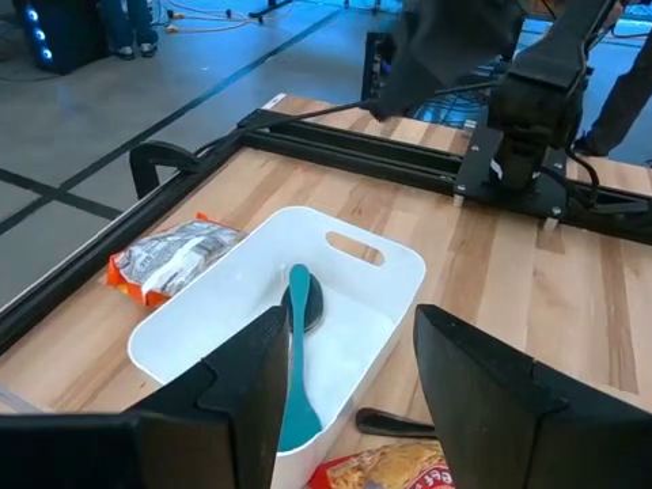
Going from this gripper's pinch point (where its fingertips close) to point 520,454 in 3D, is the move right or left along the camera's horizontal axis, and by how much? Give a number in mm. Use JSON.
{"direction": "right", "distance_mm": 20}

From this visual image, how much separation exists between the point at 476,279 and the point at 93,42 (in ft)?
12.13

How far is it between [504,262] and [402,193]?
15.4cm

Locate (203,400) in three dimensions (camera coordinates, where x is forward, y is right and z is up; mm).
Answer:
(60, -17, -22)

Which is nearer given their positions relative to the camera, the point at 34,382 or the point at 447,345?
the point at 447,345

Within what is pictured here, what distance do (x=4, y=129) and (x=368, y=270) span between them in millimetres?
2866

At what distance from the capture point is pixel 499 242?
49.2 centimetres

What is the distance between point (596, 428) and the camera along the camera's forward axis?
4.8cm

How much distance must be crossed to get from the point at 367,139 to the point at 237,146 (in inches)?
7.30

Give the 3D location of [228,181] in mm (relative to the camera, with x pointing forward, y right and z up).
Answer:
(565, -125, 81)

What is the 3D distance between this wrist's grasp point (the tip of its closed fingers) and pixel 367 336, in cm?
28.4

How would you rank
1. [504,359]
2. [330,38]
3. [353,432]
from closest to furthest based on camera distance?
1. [504,359]
2. [353,432]
3. [330,38]

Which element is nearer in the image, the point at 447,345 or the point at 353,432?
the point at 447,345

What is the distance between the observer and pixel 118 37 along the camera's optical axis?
130.03 inches

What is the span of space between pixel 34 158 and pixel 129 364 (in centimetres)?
235.1

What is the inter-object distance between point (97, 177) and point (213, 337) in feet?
6.70

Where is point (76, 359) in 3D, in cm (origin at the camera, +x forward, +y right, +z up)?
(35.9, -20.8, -9.6)

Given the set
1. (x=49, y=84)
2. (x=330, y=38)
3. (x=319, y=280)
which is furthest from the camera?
(x=330, y=38)

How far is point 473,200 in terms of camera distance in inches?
21.47

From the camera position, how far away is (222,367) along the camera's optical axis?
7.1cm

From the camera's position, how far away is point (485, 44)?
0.839 ft

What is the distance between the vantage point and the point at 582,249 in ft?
1.59

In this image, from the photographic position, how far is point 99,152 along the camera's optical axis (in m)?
2.28

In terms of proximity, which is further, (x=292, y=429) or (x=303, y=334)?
(x=303, y=334)

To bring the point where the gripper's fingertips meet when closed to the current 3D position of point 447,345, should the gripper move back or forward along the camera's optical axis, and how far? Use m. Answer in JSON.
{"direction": "back", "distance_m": 0.025}

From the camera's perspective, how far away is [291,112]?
71.3 centimetres

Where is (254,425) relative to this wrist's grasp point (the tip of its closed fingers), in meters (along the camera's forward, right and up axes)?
(-0.042, -0.019, -0.008)
